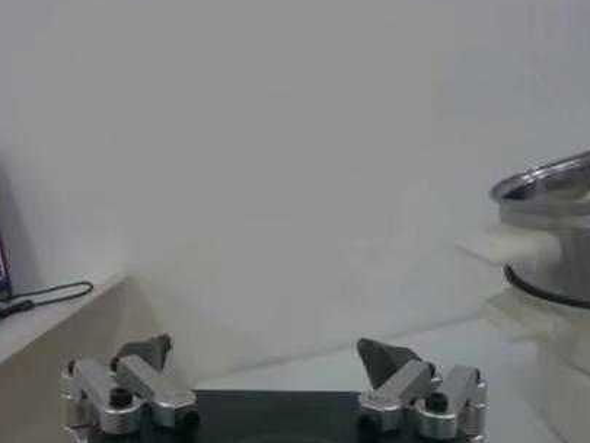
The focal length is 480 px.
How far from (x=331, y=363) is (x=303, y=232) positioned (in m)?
0.192

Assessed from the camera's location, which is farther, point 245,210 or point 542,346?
point 245,210

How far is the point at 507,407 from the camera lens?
497 mm

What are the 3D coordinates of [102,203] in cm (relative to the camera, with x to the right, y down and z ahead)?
(-30.1, -2.8, 72.3)

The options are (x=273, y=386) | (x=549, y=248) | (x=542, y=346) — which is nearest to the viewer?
(x=549, y=248)

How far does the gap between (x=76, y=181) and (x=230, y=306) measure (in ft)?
1.021

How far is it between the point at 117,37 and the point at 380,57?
38.4 centimetres

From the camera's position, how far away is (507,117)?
683 mm

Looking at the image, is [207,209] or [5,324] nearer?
[5,324]

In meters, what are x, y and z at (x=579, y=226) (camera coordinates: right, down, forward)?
(0.186, 0.004, 0.335)

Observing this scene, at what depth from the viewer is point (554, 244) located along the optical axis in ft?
1.156

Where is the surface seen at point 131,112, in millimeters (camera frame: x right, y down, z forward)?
(-247, -164, 704)

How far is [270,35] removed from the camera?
26.85 inches

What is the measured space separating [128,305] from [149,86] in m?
0.341

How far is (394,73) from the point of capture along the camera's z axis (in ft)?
2.238

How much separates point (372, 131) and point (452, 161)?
0.118 metres

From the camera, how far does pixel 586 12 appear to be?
0.658m

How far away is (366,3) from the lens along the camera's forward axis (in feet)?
2.202

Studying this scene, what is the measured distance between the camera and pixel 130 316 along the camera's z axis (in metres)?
0.745

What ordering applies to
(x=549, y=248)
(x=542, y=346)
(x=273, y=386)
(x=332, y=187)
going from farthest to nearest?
(x=332, y=187)
(x=273, y=386)
(x=542, y=346)
(x=549, y=248)

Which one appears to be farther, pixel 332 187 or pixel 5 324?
pixel 332 187

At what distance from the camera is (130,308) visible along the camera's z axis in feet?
2.437

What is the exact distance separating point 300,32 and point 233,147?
0.186m
